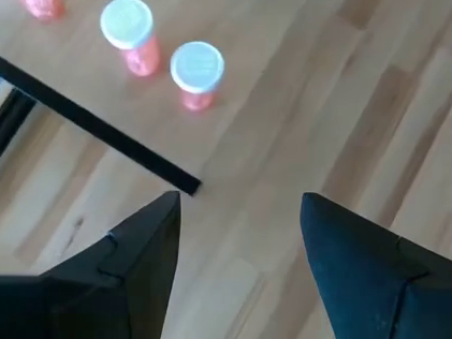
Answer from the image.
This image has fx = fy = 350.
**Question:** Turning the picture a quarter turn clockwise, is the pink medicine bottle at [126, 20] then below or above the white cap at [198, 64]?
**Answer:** above

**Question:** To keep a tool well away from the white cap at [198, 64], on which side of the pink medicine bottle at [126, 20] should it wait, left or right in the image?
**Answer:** left

